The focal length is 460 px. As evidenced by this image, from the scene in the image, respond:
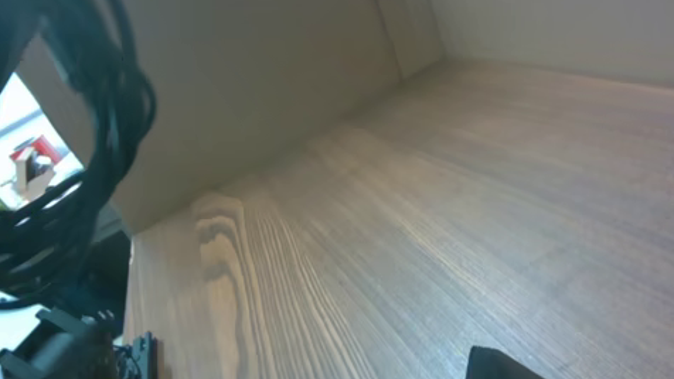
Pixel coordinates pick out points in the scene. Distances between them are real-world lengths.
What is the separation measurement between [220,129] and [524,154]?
0.58m

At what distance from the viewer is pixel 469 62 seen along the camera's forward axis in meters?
0.96

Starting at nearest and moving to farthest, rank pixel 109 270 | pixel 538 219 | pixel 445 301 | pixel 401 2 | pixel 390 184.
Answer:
pixel 445 301, pixel 538 219, pixel 390 184, pixel 401 2, pixel 109 270

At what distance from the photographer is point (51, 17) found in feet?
0.49

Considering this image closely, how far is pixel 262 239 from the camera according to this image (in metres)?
0.71

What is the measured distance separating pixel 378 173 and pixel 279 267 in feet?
0.74

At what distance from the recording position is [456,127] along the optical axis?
2.481 feet

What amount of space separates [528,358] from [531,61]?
59.0cm

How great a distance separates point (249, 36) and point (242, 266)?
47.4 cm

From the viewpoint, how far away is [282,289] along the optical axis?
588 millimetres

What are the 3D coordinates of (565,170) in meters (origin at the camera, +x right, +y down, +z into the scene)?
(0.269, -0.022, 0.566)

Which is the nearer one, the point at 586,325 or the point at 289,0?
the point at 586,325

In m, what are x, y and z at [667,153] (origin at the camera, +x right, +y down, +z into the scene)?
(0.353, -0.038, 0.521)

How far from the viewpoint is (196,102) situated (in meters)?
0.90

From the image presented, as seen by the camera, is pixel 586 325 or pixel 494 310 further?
pixel 494 310

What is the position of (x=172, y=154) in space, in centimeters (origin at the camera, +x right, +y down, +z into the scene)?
(-33.9, -7.1, 91.9)

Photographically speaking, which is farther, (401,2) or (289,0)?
(401,2)

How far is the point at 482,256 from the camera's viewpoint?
501mm

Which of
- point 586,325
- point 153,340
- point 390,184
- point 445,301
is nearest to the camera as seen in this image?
point 586,325

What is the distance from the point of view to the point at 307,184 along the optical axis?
80.8 centimetres

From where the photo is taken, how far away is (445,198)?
612mm

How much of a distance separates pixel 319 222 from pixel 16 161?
1712 millimetres

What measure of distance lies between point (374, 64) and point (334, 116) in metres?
0.14
